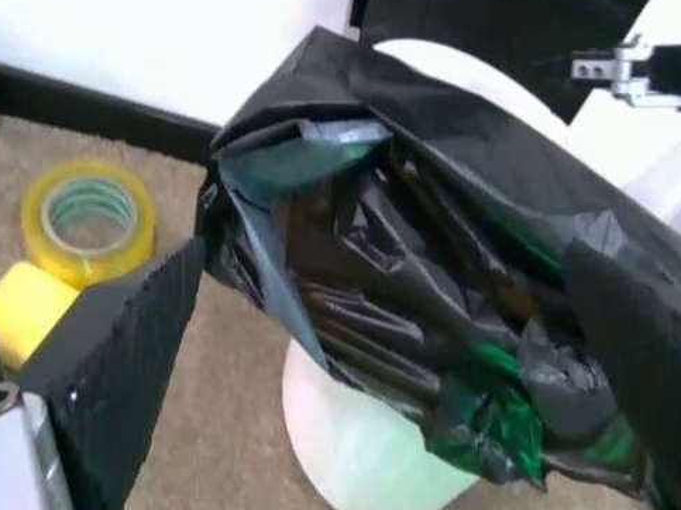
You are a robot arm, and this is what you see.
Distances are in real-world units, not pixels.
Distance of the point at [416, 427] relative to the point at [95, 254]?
About 333 mm.
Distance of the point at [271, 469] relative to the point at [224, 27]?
About 365 mm.
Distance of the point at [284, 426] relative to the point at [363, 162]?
About 283 mm.
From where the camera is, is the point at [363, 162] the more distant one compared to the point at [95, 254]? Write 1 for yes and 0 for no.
0
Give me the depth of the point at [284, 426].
About 480 mm.
